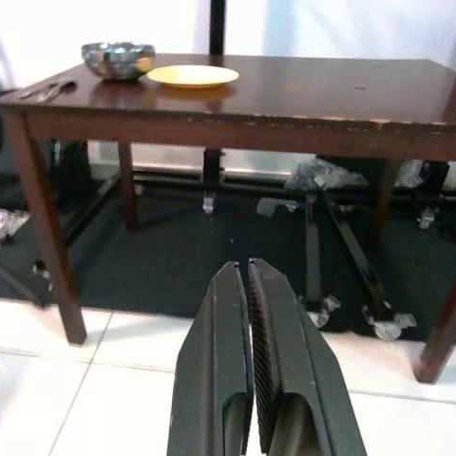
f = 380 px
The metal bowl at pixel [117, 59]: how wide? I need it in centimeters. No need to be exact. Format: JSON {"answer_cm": 8}
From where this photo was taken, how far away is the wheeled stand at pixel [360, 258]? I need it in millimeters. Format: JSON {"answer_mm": 1178}
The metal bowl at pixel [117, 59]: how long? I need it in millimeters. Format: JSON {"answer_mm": 145}
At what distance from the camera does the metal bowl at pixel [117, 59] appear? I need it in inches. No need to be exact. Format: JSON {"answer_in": 31}
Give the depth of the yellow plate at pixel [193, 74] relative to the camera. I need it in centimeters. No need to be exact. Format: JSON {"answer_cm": 85}
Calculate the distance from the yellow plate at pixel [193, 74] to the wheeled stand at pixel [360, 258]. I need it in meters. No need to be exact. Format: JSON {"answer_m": 0.75}
